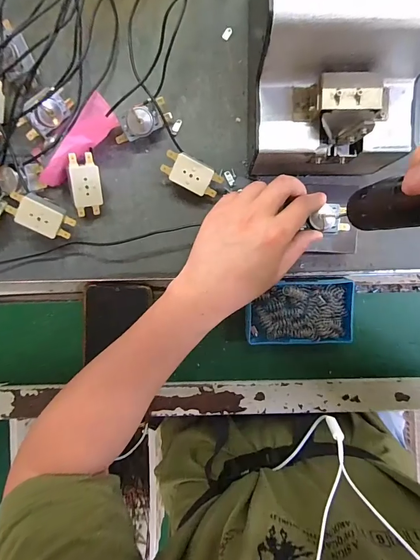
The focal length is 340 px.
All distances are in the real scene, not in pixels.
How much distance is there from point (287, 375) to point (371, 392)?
9.9cm

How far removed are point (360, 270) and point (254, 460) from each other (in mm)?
244

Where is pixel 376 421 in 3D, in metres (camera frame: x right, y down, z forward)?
(0.230, 0.196, 0.475)

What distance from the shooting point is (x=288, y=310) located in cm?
38.1

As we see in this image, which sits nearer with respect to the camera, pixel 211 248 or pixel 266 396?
pixel 211 248

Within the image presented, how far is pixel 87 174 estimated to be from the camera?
0.331m

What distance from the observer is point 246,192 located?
0.994 ft

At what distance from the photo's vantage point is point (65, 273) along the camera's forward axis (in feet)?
1.210

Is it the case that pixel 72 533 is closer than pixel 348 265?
Yes

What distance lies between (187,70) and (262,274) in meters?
0.230

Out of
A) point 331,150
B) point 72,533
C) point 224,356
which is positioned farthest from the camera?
point 224,356

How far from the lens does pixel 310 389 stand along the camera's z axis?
0.405 m

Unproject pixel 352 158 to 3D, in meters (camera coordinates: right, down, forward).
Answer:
(0.119, -0.101, 0.286)

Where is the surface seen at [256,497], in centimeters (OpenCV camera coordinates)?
(4.2, 19.8, 31.1)

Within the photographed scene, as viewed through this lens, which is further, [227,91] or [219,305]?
[227,91]

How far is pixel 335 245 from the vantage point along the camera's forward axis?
0.335 meters

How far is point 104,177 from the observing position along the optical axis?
360mm

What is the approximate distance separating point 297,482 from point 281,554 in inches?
3.38

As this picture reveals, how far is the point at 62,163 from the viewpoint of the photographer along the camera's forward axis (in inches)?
12.76

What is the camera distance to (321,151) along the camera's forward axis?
0.919 feet

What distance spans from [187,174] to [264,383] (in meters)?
0.251

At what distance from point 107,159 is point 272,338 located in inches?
10.24

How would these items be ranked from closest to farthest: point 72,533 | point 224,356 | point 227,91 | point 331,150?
point 72,533 < point 331,150 < point 227,91 < point 224,356
